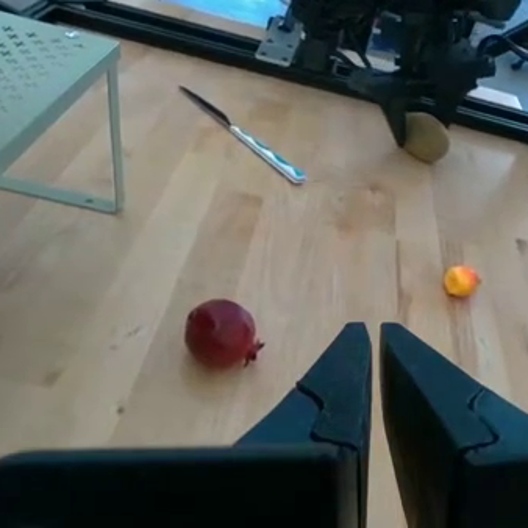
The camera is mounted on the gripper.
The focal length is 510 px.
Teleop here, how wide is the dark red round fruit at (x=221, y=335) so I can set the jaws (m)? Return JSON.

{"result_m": 0.046}

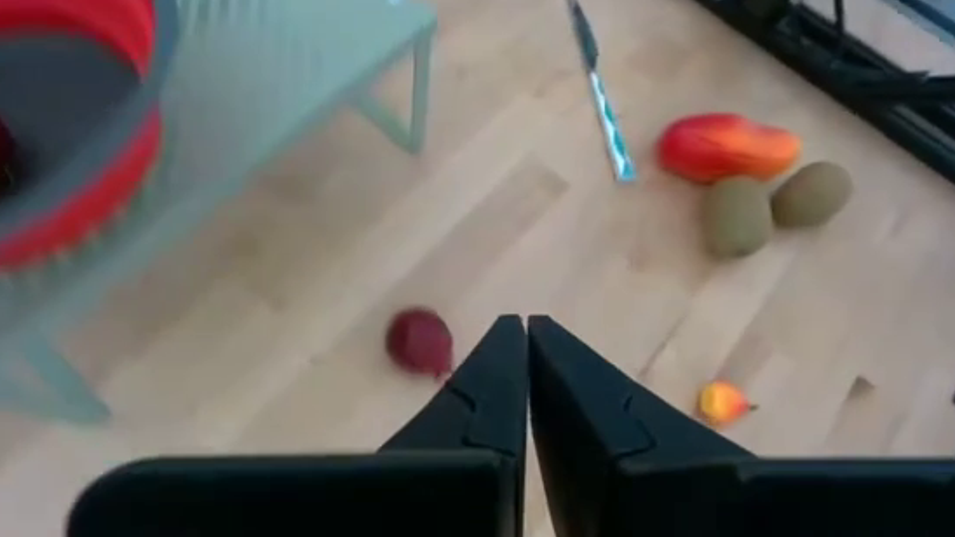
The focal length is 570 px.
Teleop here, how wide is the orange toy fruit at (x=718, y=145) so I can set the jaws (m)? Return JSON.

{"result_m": 0.053}

